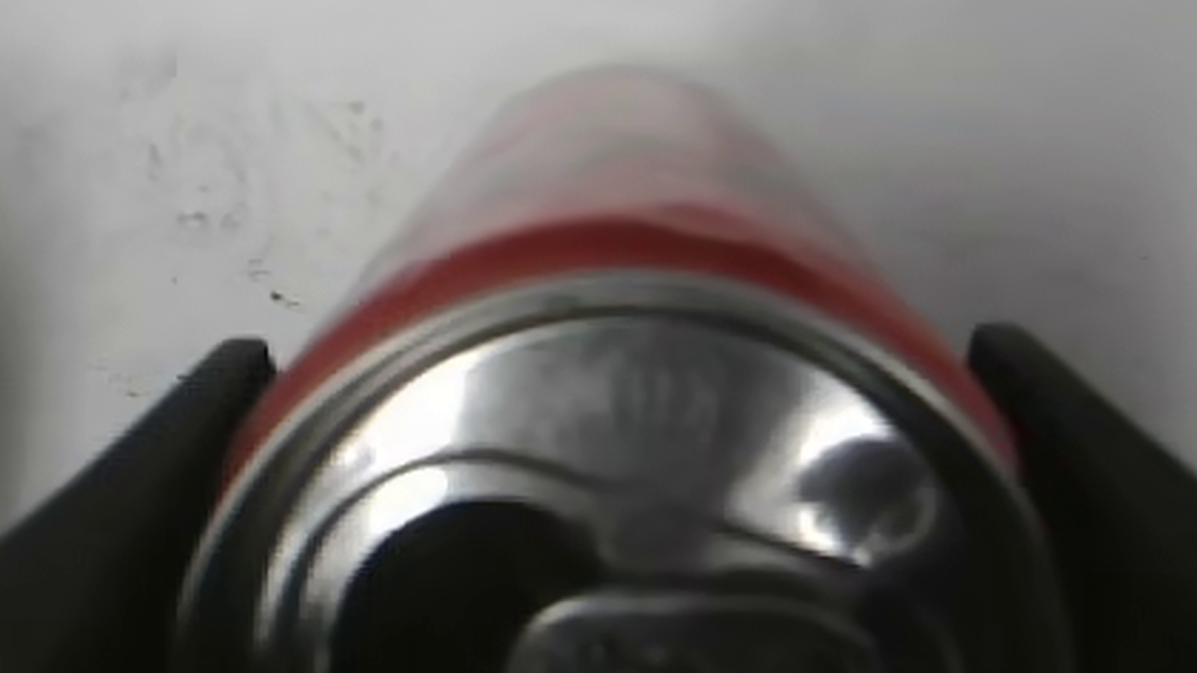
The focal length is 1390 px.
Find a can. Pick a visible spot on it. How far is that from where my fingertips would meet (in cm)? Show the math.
Where the fingertips would meet: pixel (625, 455), depth ≈ 12.1 cm
Can: pixel (622, 568), depth ≈ 8.3 cm
Forward = object depth - fingertip depth = 8.3 - 12.1 = -3.8 cm
Right of the fingertips ≈ 0.0 cm
Down from the fingertips ≈ -0.1 cm
Straight-line distance = sqrt(forward^2 + right^2 + down^2) = sqrt((-3.8)^2 + 0.0^2 + (-0.1)^2) = 3.8 cm
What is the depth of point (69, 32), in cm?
23.0
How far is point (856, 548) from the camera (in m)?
0.084
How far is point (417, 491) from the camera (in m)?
0.084
